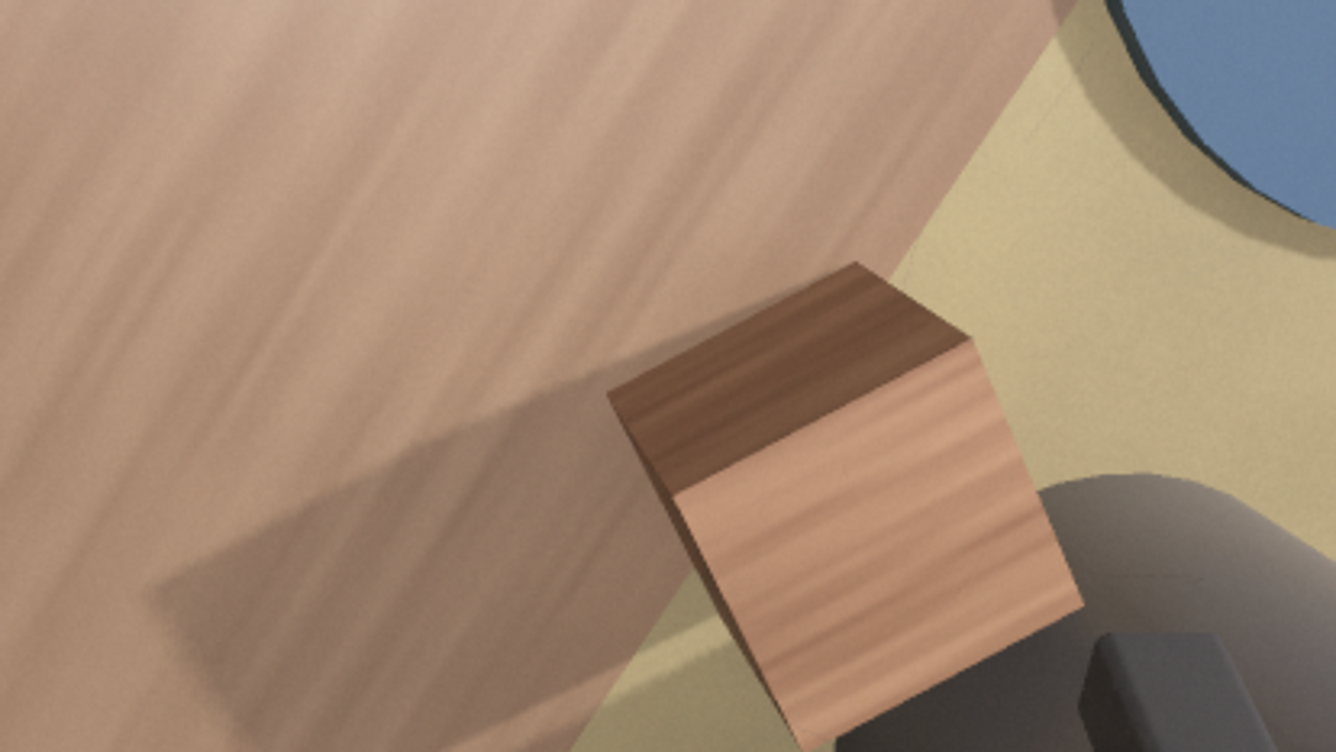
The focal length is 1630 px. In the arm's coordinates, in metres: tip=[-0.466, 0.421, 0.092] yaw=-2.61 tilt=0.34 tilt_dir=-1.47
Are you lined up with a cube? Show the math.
Cube: at (850, 498)
Where the gripper would land: (425, 419)
Offset right in the image ≈ 0.036 m
Offset up in the image ≈ 0.001 m
Image right, in the arm's axes = (cos(yaw), sin(yaw)) = (cos(-2.61), sin(-2.61)) = (-0.862, -0.507)
Image up, in the arm's axes = (-sin(yaw), cos(yaw)) = (0.507, -0.862)
Move = offset right * image right + offset up * image up = 0.036 * (-0.862, -0.507) + 0.001 * (0.507, -0.862) = (-0.031, -0.019) m
Target = tip + move = (-0.466, 0.421) + (-0.031, -0.019) = (-0.497, 0.402) m
Distance to move = sqrt((-0.031)^2 + (-0.019)^2) = 0.036 m
Lined up (within 0.02 m)? 0.036 >= 0.02, so no
